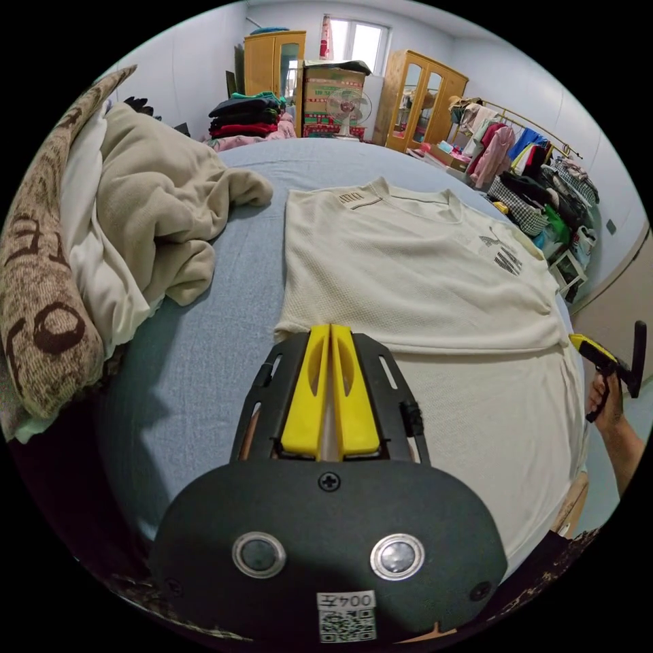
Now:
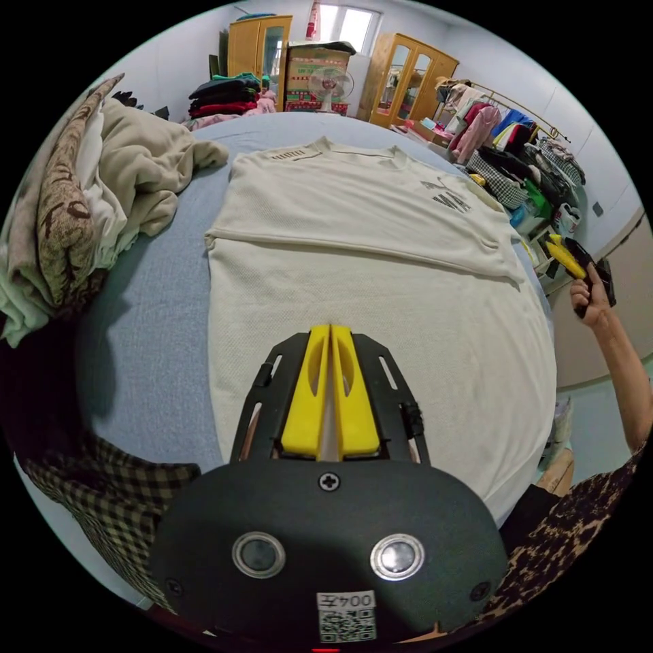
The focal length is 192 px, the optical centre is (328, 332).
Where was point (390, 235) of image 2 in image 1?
[476, 325]
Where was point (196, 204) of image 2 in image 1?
[242, 263]
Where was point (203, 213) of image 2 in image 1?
[255, 281]
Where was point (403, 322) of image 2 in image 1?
[489, 428]
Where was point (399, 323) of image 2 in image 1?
[487, 430]
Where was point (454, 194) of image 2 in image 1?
[507, 249]
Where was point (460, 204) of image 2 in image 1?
[514, 262]
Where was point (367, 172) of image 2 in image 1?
[434, 229]
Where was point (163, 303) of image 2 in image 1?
[223, 421]
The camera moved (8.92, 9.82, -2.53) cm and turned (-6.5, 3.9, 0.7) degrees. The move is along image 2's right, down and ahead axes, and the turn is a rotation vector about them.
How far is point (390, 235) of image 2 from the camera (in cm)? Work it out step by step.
Same point in image 1: (476, 325)
Lens distortion: too large to triangulate
Depth ≈ 23.9 cm
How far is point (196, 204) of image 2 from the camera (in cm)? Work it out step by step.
Same point in image 1: (242, 263)
Lens distortion: too large to triangulate
Depth ≈ 22.7 cm
